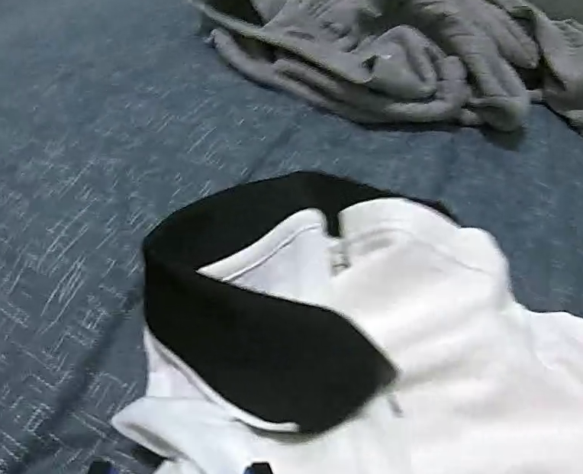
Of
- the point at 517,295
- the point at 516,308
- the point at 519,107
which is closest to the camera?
the point at 516,308

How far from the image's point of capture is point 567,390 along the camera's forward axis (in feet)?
0.61

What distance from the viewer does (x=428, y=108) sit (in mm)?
360

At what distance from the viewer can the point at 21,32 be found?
1.413ft

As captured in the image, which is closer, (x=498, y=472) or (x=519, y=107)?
(x=498, y=472)

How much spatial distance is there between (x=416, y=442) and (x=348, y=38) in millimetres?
383

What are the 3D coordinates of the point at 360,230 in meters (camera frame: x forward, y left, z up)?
(0.207, -0.031, 0.004)

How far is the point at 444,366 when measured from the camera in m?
0.17

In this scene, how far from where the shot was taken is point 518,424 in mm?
170

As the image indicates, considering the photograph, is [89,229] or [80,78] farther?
[80,78]

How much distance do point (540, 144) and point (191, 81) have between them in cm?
34.1

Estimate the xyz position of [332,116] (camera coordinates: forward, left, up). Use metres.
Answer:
(0.353, -0.034, 0.093)

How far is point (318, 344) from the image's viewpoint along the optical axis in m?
0.16

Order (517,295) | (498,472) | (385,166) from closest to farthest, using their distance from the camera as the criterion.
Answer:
(498,472), (517,295), (385,166)

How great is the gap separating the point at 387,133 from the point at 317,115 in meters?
0.05

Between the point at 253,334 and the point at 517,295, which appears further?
the point at 517,295

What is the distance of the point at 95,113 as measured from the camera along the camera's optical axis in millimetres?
307

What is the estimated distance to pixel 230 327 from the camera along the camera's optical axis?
0.527 ft

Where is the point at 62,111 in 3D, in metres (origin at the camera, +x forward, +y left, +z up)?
(0.304, 0.157, 0.098)

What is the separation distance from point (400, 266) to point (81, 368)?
0.14 metres

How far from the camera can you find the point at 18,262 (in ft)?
0.68

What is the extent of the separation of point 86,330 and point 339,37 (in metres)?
0.37

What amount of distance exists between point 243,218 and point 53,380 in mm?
109
